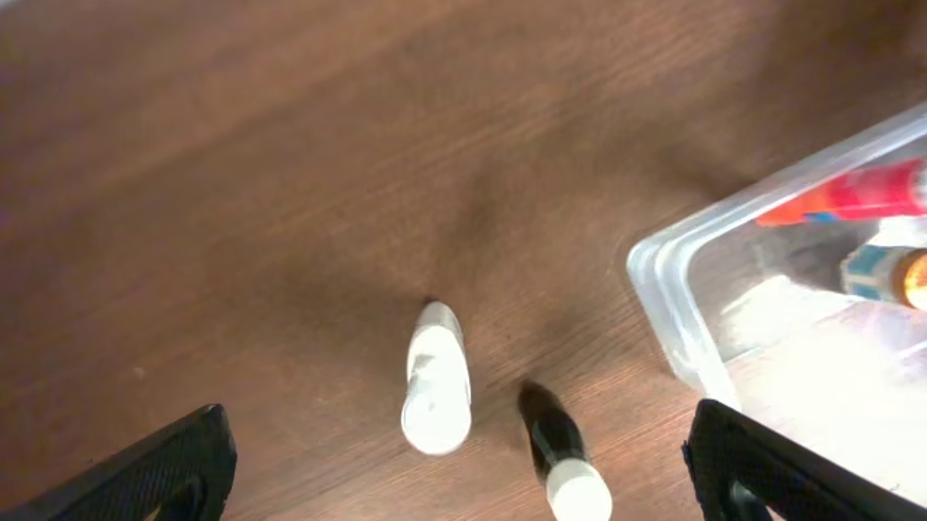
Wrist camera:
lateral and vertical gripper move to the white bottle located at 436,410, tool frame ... left 11 millimeters / down 76 millimeters
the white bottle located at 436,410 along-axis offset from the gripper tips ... 84 millimeters
